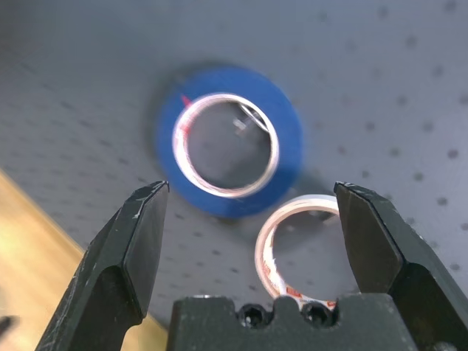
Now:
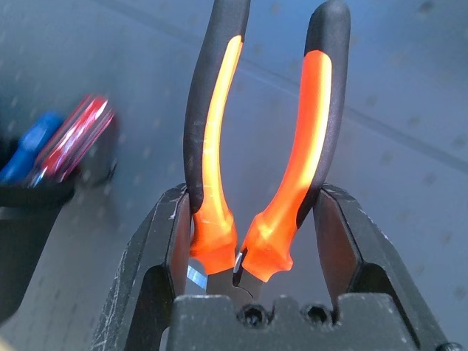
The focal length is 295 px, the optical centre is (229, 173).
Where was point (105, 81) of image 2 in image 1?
out of view
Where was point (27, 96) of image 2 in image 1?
out of view
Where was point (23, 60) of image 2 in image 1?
out of view
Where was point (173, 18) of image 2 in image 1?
out of view
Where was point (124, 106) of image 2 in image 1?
out of view
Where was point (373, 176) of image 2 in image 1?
out of view
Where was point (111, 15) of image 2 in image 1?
out of view
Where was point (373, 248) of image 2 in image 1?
on the gripper
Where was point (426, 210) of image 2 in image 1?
out of view
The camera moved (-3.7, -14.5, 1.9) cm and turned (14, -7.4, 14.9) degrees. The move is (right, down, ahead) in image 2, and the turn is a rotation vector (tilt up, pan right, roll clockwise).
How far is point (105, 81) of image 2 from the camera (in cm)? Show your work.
In image 1: out of view, so can't triangulate
Depth by eye ~ 23.2 cm
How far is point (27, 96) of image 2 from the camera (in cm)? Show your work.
In image 1: out of view, so can't triangulate
Depth by eye ~ 26.8 cm
